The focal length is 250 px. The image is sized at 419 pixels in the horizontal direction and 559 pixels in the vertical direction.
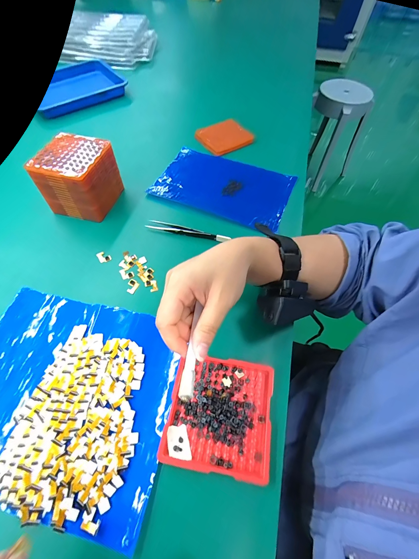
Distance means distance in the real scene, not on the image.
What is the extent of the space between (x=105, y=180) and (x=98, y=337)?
0.227m

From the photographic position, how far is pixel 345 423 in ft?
0.810

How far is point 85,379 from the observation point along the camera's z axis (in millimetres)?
260

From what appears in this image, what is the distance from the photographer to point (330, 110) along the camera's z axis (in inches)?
46.63

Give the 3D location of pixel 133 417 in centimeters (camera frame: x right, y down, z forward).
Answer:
(-7.5, 13.7, 24.4)

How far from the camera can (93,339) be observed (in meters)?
0.282

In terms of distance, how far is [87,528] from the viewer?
0.662 feet

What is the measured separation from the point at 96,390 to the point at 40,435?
0.059m

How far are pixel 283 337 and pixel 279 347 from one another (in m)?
0.012

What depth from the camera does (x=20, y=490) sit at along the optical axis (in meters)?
0.213

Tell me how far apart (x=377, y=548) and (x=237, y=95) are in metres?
1.002

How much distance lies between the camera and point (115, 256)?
13.53 inches

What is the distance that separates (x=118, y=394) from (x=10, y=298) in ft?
0.634

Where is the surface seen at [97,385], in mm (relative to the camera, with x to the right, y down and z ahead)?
(-117, 111, 258)

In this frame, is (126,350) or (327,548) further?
(126,350)

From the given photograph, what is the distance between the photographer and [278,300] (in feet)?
0.815

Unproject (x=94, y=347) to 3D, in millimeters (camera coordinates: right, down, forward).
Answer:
(-129, 77, 277)

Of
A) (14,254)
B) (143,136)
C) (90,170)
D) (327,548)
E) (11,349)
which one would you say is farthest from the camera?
(143,136)

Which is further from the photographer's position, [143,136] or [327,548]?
[143,136]

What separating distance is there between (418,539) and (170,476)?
17.9 centimetres

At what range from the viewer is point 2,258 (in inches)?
14.54

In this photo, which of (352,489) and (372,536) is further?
(352,489)

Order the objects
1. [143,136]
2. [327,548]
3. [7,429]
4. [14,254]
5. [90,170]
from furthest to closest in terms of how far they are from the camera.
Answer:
[143,136] → [14,254] → [90,170] → [7,429] → [327,548]
